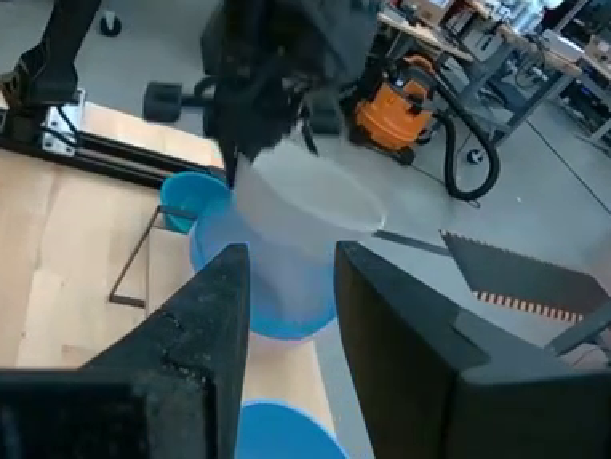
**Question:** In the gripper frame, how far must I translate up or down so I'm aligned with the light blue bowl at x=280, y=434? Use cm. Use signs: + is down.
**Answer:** 27.8

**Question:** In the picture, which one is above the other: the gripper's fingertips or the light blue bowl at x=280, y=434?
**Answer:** the gripper's fingertips

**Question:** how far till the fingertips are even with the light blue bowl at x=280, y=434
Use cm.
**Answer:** 21.3

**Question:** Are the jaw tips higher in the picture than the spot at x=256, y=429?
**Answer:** yes

